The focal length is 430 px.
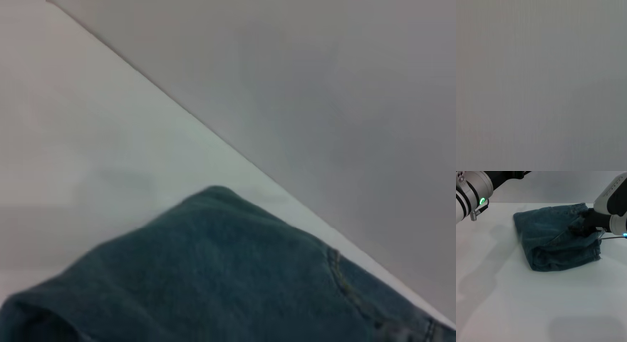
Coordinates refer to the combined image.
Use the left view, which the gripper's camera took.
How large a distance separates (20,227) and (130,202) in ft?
0.270

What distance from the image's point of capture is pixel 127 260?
0.915ft

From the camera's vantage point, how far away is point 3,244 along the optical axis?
0.294m

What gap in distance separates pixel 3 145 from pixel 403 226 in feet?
1.107

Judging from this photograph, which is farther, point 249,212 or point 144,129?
point 144,129

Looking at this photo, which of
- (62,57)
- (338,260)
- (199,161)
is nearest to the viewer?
(338,260)

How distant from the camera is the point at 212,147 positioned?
17.56 inches

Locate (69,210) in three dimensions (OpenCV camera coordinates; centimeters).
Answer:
(-12.5, 2.9, 33.2)

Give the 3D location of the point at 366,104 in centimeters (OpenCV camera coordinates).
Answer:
(10.3, -5.3, 33.5)

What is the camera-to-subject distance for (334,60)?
34.3cm

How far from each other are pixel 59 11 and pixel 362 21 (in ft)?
1.545

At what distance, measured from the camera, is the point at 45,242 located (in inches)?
11.94

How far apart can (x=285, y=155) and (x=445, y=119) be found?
146 millimetres

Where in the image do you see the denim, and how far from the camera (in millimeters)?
[213,278], 289 millimeters

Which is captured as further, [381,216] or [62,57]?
[62,57]

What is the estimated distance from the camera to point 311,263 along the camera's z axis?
325 mm

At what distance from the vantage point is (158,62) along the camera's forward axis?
498mm

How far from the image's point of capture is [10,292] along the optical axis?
268mm
